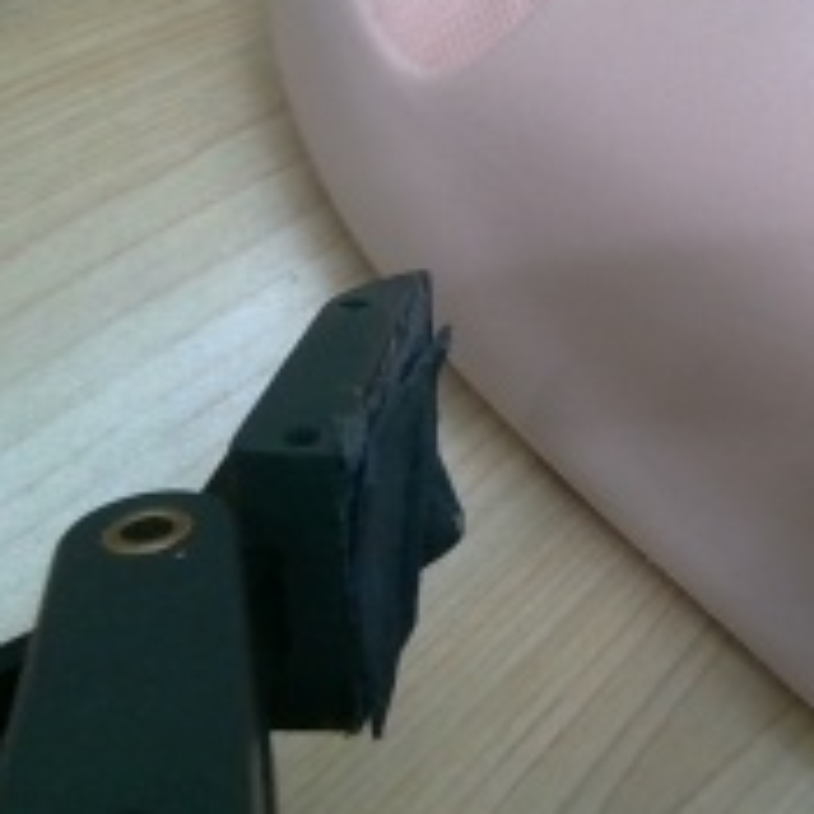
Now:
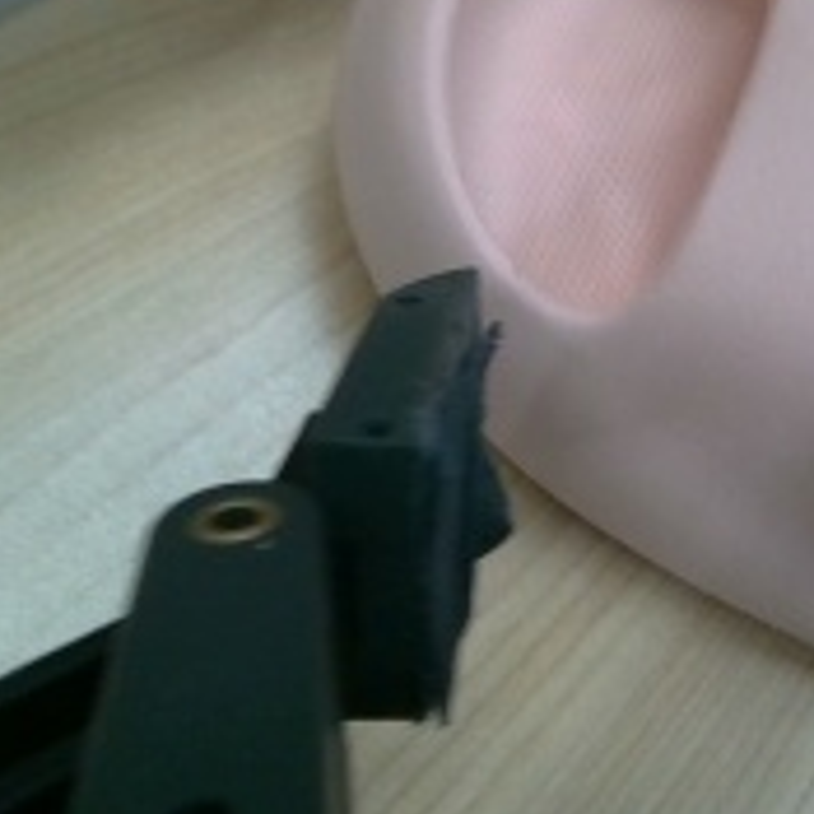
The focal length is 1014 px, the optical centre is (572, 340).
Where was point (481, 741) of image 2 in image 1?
hidden
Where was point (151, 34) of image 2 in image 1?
out of view
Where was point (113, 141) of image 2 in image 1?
out of view
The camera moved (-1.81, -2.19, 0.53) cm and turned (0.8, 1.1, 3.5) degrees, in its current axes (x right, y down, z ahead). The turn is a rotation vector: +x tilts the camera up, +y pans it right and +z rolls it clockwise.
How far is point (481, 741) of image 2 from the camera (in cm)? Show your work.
Match in image 1: hidden, so can't triangulate
Depth ≈ 15.0 cm
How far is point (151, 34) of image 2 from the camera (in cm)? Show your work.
Match in image 1: out of view, so can't triangulate
Depth ≈ 17.9 cm
